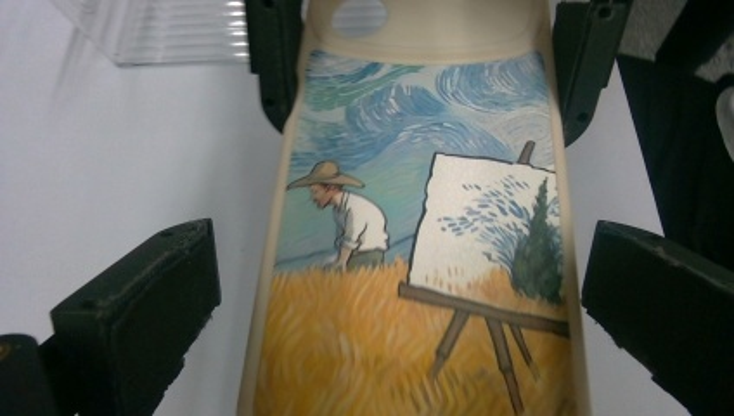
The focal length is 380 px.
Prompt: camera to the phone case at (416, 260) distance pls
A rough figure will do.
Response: Around 9 cm

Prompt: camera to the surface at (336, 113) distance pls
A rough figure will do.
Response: Around 10 cm

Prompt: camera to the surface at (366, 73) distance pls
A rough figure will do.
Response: Around 11 cm

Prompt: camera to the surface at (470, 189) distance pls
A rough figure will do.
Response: Around 10 cm

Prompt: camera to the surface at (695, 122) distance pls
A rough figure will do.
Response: Around 30 cm

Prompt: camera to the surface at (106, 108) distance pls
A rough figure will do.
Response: Around 28 cm

